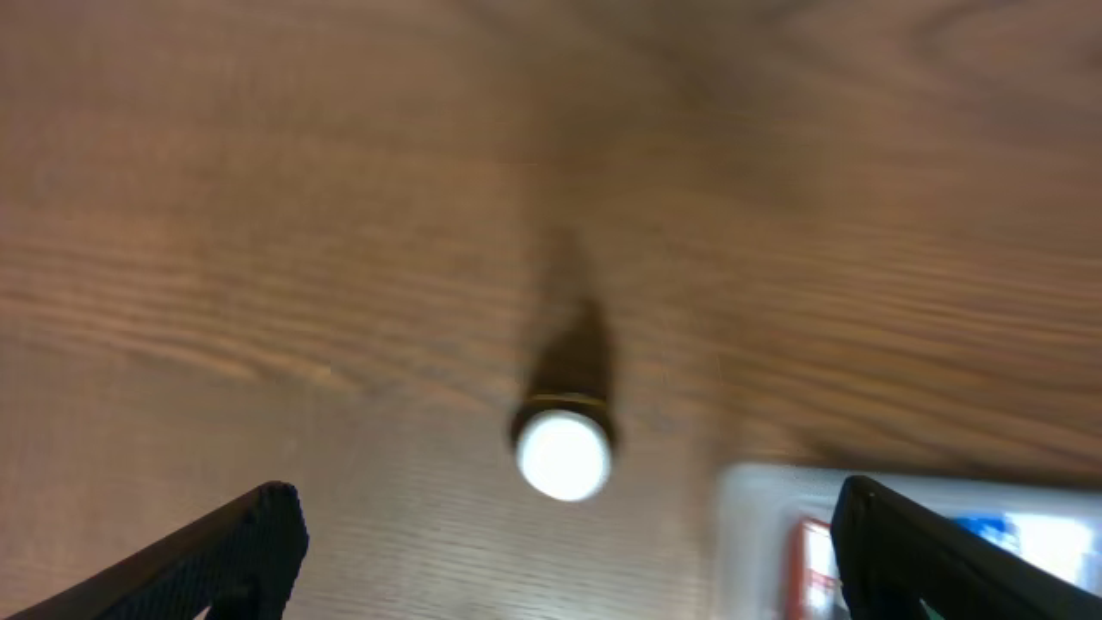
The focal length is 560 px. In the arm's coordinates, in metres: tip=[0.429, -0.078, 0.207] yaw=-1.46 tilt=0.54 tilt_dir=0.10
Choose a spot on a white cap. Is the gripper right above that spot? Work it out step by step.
White cap: pixel (563, 450)
Where the gripper would land: (549, 429)
Offset right in the picture ~ 0.005 m
Offset up in the picture ~ -0.007 m
Picture right, in the arm's axes = (cos(yaw), sin(yaw)) = (cos(-1.46), sin(-1.46)) = (0.111, -0.994)
Picture up, in the arm's axes = (-sin(yaw), cos(yaw)) = (0.994, 0.111)
Move = offset right * picture right + offset up * picture up = 0.005 * (0.111, -0.994) + (-0.007) * (0.994, 0.111) = (-0.006, -0.006) m
New position = tip + move = (0.429, -0.078) + (-0.006, -0.006) = (0.423, -0.084) m
Length of the move = sqrt((-0.006)**2 + (-0.006)**2) = 0.008 m
Lined up (within 0.02 m)? 0.008 < 0.02, so yes
